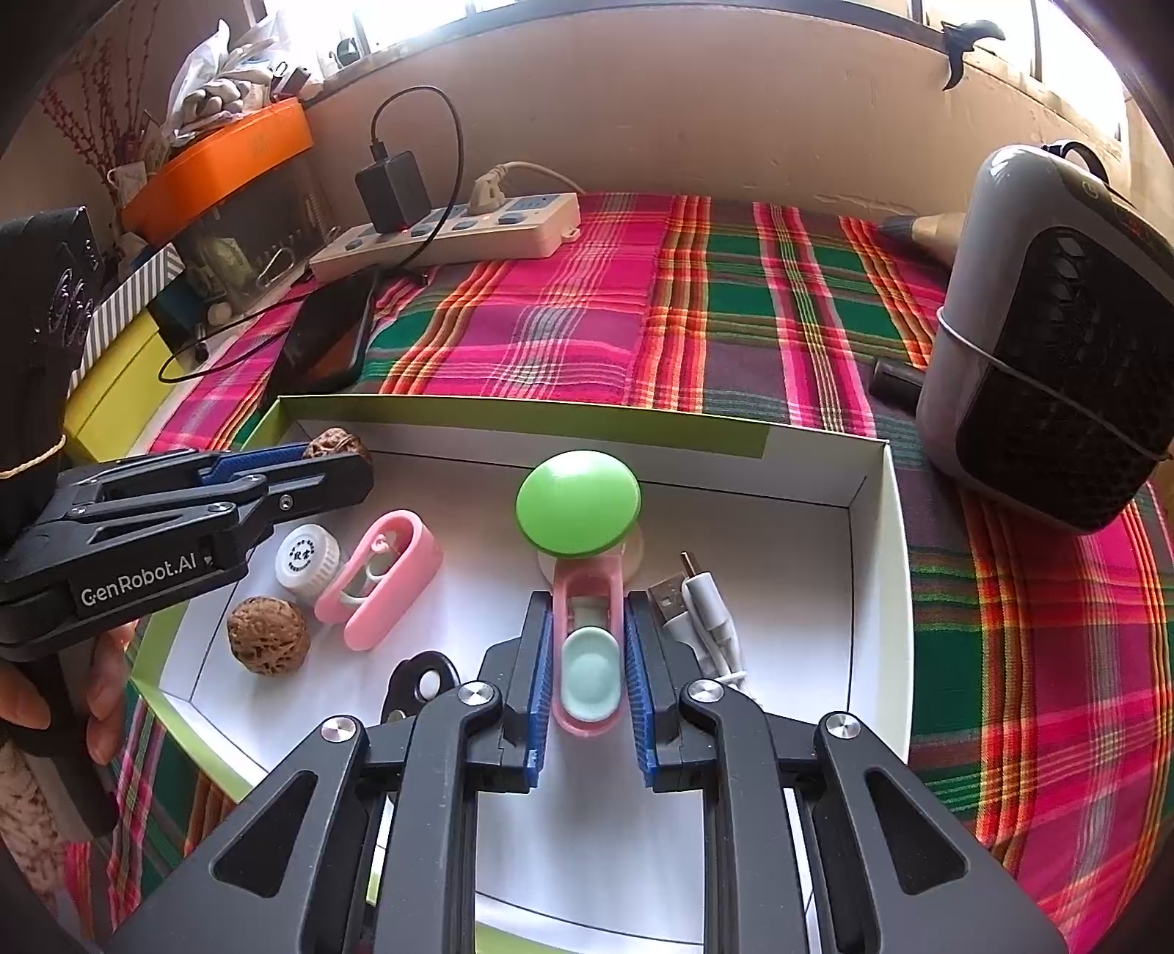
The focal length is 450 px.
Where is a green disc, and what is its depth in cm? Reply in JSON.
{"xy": [578, 501], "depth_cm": 11.8}
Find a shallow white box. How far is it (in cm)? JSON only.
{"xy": [870, 529], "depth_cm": 11.4}
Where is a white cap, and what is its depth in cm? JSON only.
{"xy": [309, 560], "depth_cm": 13.5}
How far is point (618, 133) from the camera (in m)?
0.32
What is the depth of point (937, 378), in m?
0.12
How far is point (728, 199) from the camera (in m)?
0.32
